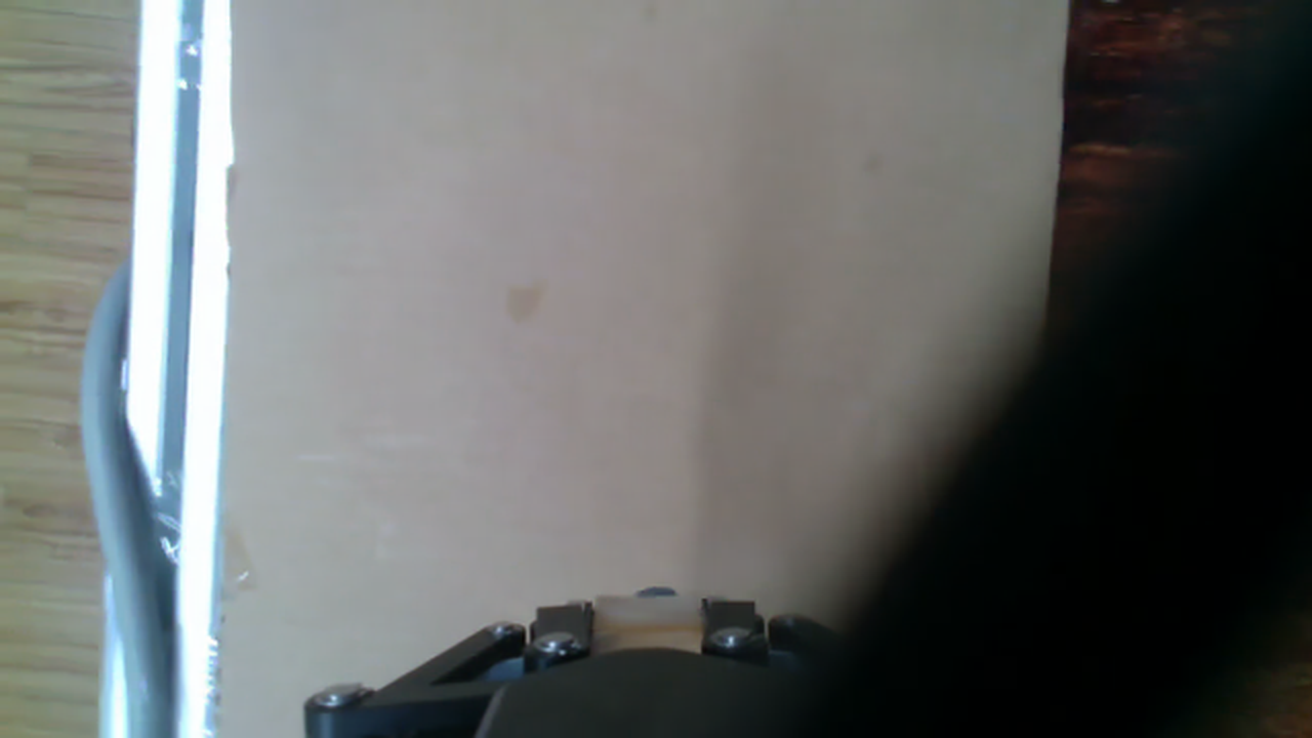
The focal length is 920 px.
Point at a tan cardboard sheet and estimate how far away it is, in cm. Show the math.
Position in the image: (640, 228)
Edge pixels: (230, 369), (995, 369)
Apparent size = 995 − 230 = 765 px
Real size ≈ 27.3 cm
Distance = focal length × real size ÷ apparent size = 920 × 27.3 ÷ 765 = 32.8 cm
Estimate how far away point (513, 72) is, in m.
0.326
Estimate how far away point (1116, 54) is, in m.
0.334
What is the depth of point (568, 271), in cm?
33.0
